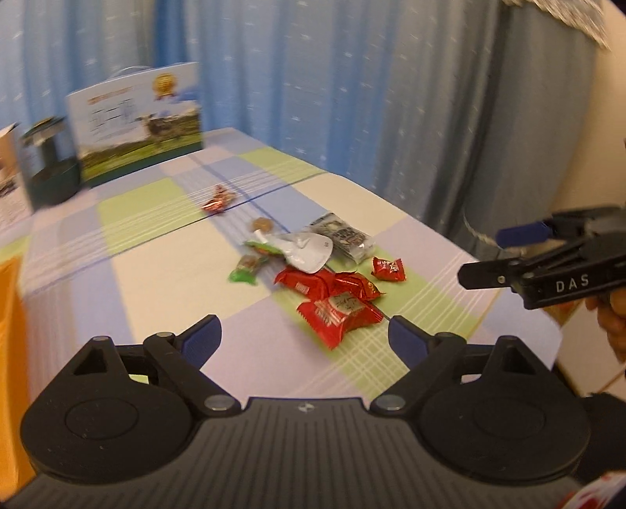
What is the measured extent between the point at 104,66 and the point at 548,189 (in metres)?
1.488

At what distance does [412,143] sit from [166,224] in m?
0.961

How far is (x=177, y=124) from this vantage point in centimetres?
53.1

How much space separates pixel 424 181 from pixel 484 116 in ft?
1.407

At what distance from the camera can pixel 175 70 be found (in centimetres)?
46.6

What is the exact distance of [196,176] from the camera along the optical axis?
49.3cm

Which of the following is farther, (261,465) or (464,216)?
(464,216)

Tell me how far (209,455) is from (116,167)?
1.990 feet

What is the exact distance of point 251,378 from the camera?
219 millimetres

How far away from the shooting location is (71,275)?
28.7 centimetres

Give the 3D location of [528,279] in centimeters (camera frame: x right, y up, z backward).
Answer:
(12.3, -1.8, -12.7)

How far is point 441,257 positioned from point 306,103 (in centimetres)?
68.3

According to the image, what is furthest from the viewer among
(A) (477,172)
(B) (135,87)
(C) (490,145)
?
(A) (477,172)

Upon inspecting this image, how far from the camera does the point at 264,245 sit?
31.9cm

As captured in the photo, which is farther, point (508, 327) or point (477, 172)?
point (477, 172)

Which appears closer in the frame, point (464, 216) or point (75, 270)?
point (75, 270)

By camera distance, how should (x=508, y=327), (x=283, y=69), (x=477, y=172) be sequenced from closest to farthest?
(x=508, y=327)
(x=283, y=69)
(x=477, y=172)

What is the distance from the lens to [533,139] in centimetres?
76.5

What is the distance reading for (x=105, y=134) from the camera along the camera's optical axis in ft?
1.430

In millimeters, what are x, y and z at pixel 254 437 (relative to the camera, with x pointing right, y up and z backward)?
(-10, -38, -49)

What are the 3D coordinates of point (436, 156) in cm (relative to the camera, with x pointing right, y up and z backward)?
(50.9, 35.7, -102.1)

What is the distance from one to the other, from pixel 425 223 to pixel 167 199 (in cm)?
132.9

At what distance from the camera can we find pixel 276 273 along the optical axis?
0.317 metres
